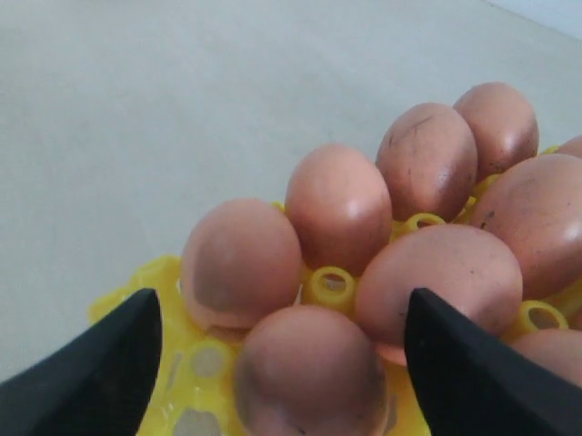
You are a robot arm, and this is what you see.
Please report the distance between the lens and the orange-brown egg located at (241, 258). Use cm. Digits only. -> 14.2
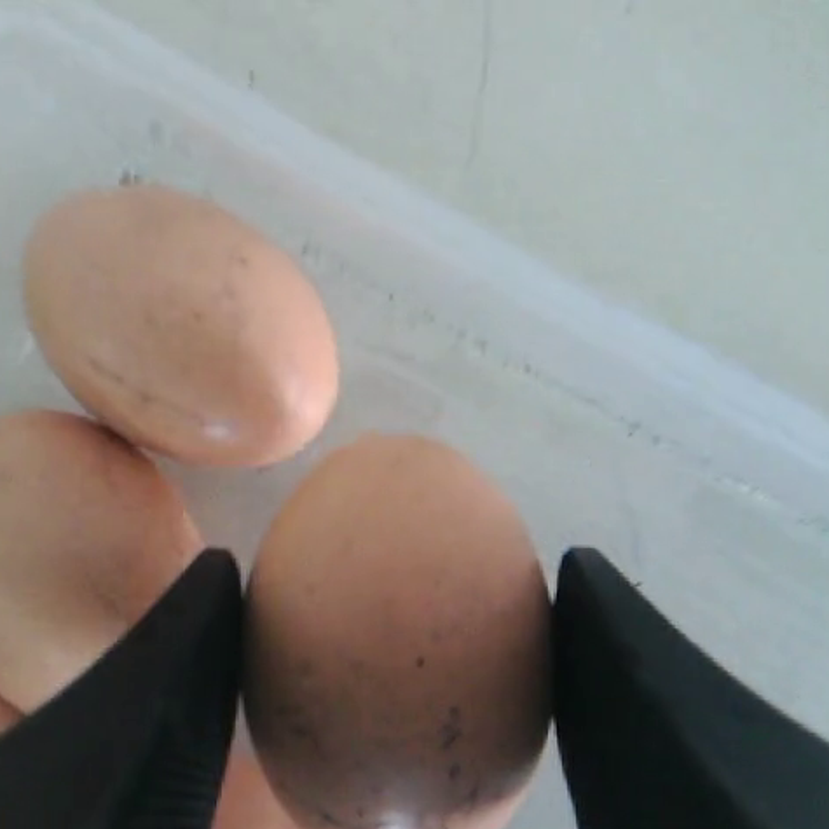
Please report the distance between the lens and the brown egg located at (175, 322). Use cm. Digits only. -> 13.7
